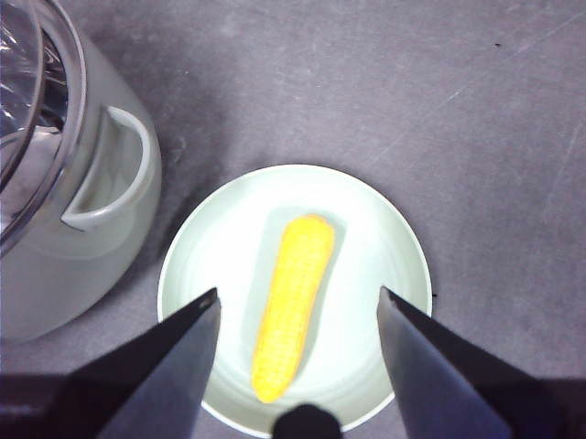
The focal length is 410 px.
The fingertips would draw level with the plate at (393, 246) after a forward move of 7.0 inches.
The displacement from the fingertips to the corn in the end-effector frame is 0.1 inches left, 3.4 inches down and 5.2 inches forward.
